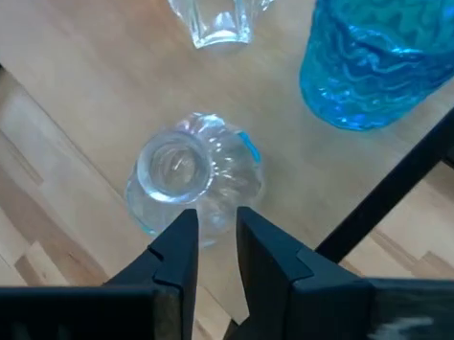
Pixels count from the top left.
In the wrist view, the vertical jog that puts the tool tip in line with the blue vase at (395,42) is 5.9cm up.
For the fingers to line up with the blue vase at (395,42), the hand should shift 5.6cm to the right.
The axial distance from the jaws to the blue vase at (395,42) is 1.1cm.
